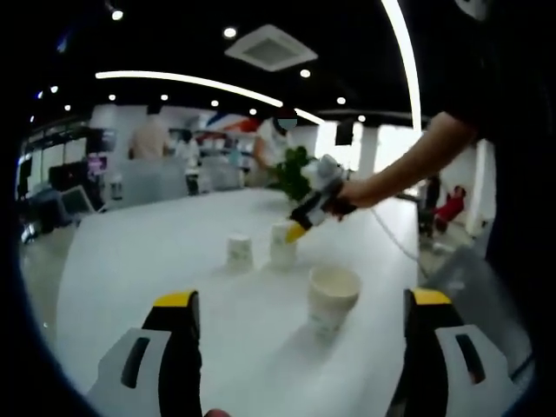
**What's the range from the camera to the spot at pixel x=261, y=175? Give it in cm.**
approx. 154.1 centimetres

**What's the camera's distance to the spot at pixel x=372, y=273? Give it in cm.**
approx. 43.5 centimetres

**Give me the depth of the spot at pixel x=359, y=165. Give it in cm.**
approx. 517.7 centimetres

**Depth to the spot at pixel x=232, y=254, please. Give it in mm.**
approx. 373 millimetres

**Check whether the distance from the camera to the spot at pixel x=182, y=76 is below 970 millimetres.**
nope

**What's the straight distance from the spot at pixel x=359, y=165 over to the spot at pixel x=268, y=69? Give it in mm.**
approx. 3848 millimetres

